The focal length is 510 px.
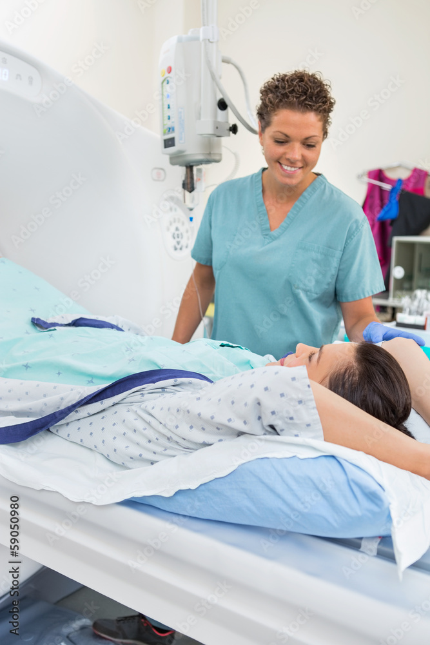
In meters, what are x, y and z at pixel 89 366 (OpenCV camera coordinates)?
(-0.27, 0.09, 1.10)

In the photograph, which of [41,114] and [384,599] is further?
[41,114]

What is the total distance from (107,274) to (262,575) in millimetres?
1281

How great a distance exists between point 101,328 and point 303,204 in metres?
0.63

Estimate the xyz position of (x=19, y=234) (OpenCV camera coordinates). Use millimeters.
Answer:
(-660, -297, 1738)

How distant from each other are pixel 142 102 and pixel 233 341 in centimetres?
306

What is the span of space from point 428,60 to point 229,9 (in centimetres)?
168

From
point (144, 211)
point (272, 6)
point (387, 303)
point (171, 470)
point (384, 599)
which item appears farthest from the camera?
point (272, 6)

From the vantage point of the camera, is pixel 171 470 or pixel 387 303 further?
pixel 387 303

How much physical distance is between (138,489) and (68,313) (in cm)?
90

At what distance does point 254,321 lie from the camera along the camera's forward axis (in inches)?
55.4

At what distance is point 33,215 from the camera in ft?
5.65

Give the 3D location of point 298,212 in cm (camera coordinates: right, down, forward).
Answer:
(22, -29, 136)

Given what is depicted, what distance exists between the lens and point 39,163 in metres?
1.66

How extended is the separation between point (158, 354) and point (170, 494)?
1.35 feet

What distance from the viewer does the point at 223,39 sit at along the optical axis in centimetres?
419

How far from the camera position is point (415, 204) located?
348cm

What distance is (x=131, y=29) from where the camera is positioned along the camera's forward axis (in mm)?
3760

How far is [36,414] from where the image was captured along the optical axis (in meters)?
0.99

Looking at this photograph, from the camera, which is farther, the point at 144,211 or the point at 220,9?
the point at 220,9

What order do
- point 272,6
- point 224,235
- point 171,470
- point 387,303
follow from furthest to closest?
point 272,6 > point 387,303 > point 224,235 > point 171,470

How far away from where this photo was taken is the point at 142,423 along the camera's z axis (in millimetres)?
860

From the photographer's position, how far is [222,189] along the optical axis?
59.6 inches
